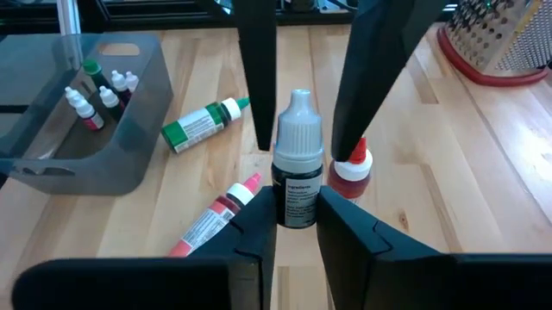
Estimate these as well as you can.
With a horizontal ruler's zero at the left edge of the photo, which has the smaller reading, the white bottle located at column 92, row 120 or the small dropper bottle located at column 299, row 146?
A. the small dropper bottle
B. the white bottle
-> B. the white bottle
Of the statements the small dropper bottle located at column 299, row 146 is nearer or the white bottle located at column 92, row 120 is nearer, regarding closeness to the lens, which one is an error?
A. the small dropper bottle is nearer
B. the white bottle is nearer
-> B. the white bottle is nearer
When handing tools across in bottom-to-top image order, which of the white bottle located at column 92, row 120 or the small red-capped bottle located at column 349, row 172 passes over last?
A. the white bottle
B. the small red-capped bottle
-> A. the white bottle
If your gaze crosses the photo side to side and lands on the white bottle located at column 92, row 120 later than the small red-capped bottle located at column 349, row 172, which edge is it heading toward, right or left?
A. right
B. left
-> B. left
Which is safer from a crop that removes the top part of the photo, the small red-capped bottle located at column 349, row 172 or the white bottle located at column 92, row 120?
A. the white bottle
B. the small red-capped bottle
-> B. the small red-capped bottle
